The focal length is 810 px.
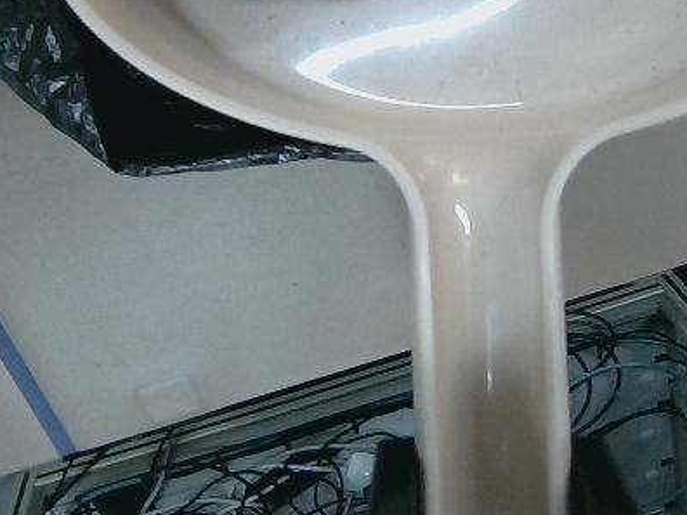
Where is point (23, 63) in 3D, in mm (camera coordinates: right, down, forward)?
(-97, -59, 253)

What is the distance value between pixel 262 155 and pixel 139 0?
6.5 cm

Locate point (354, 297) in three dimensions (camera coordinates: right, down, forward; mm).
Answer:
(7, 24, 487)

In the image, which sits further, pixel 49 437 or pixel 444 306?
pixel 49 437

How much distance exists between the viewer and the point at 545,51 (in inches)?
8.58

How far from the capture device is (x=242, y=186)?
1.459 ft

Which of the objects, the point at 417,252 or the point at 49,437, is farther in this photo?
the point at 49,437

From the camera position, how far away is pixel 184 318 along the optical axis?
48.2 cm

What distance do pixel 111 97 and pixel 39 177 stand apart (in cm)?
19.4

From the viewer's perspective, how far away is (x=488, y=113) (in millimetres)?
212

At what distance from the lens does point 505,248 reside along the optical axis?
0.17 m

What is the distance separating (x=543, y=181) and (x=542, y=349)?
36 mm

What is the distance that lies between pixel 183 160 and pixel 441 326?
123 millimetres

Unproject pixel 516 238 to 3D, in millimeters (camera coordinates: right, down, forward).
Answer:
(36, -4, 166)

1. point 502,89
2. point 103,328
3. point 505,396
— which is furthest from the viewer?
point 103,328

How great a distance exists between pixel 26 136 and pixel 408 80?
0.26m

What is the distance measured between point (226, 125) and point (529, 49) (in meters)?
0.10

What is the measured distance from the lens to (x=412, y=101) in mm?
222

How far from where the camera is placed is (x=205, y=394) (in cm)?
50.9

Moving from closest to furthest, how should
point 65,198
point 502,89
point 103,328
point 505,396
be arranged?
point 505,396 → point 502,89 → point 65,198 → point 103,328

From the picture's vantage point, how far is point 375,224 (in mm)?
463

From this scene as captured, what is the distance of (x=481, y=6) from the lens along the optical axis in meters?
0.23
